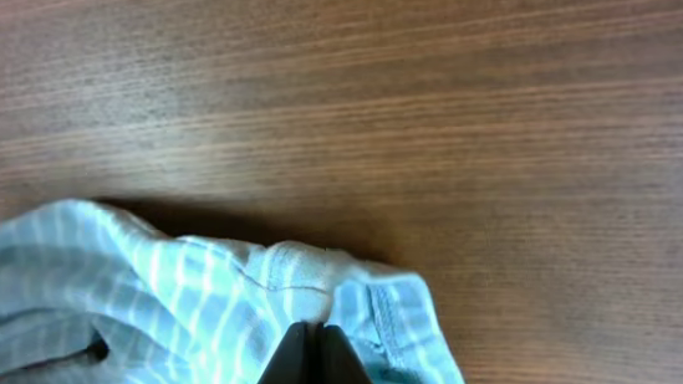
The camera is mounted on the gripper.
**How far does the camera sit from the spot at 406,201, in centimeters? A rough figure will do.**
16 cm.

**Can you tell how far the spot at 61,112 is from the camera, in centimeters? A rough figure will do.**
18 cm.

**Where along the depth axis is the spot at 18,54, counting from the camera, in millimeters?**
179 mm.

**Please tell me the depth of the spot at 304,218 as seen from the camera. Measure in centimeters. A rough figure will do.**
17 cm.

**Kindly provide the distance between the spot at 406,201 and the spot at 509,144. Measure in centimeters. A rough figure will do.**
4 cm.

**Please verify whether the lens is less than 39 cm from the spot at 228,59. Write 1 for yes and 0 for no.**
1

